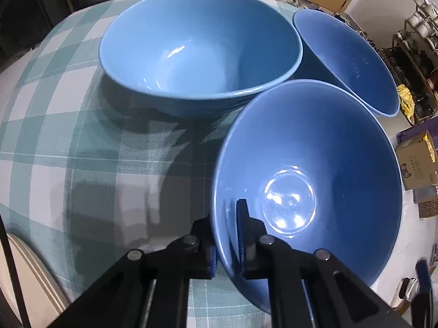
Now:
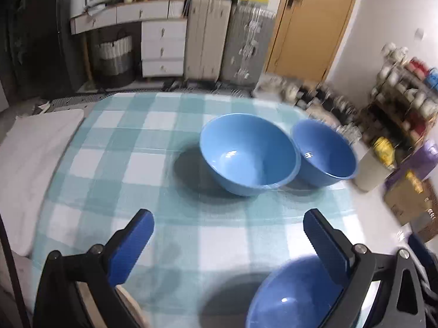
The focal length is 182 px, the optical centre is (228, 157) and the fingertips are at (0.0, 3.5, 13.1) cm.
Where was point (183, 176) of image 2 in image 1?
[109, 94]
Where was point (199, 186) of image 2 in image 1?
[130, 107]
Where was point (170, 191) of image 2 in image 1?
[89, 117]
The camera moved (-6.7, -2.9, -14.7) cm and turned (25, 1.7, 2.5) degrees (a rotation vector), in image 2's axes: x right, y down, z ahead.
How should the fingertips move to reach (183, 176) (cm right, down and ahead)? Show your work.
Match in image 1: (109, 94)
Lens distortion: too large to triangulate
Estimated depth ≈ 33.6 cm
Right of the camera ≈ -8.6 cm
Down from the camera ≈ 3.6 cm
From the fingertips = (right, down, depth) - fingertips = (-8.6, 3.6, 33.6) - (0.0, 3.5, 13.1) = (-8.6, 0.1, 20.5) cm
Between the fingers? no
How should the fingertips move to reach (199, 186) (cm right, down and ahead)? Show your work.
Match in image 1: (130, 107)
Lens distortion: too large to triangulate
Estimated depth ≈ 32.8 cm
Right of the camera ≈ -5.3 cm
Down from the camera ≈ 5.4 cm
From the fingertips = (right, down, depth) - fingertips = (-5.3, 5.4, 32.8) - (0.0, 3.5, 13.1) = (-5.3, 1.9, 19.7) cm
Between the fingers? no
